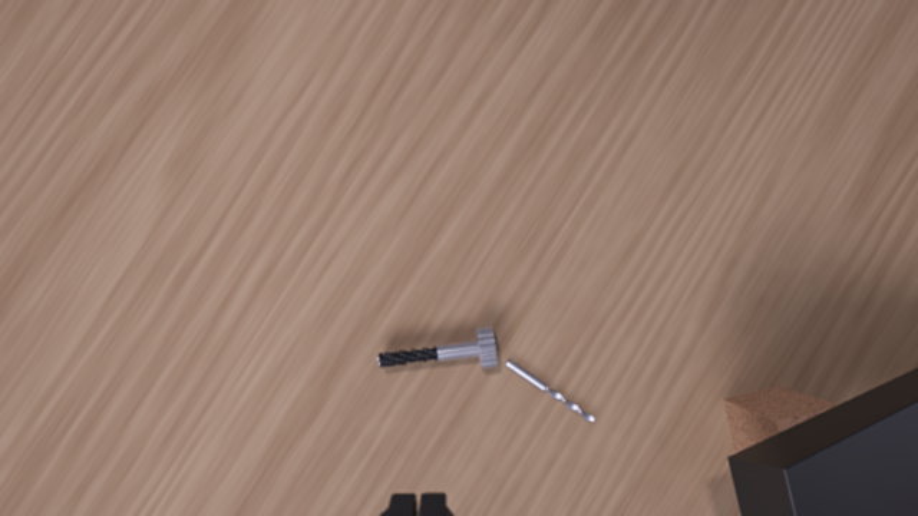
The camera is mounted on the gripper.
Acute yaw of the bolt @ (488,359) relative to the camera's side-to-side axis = 7 degrees
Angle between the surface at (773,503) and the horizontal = 67 degrees
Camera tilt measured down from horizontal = 87 degrees
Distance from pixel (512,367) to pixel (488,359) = 2.5 cm
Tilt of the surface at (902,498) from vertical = 67 degrees
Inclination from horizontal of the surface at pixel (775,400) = 90 degrees
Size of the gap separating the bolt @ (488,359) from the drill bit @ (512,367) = 0.7 cm
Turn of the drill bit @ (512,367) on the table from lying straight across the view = 34 degrees
